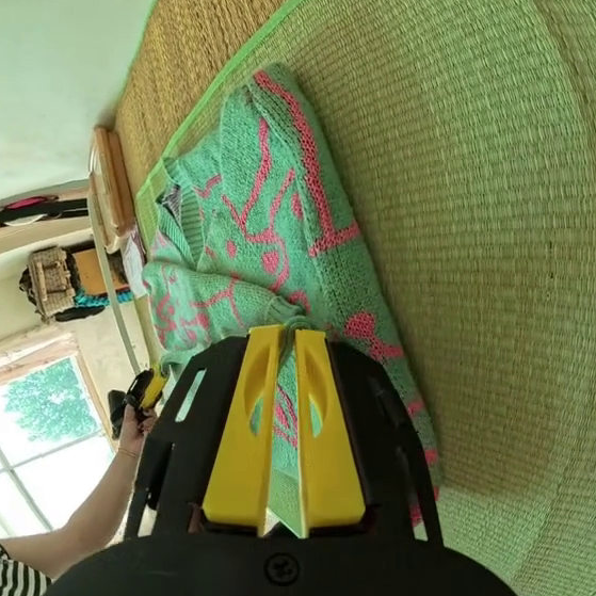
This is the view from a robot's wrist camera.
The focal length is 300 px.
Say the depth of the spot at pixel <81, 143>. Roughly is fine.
Maybe 841 millimetres.
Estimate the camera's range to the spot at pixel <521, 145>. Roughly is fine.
Approximately 130 millimetres.
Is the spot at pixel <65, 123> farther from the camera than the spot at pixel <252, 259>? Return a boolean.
true
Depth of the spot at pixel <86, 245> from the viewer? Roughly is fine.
Close to 2501 millimetres.
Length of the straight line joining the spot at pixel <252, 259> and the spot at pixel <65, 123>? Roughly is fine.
The distance is about 894 millimetres.
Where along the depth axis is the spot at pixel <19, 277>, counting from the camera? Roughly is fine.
Estimated at 2392 millimetres.
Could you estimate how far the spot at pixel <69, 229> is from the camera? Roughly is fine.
1978 millimetres from the camera.
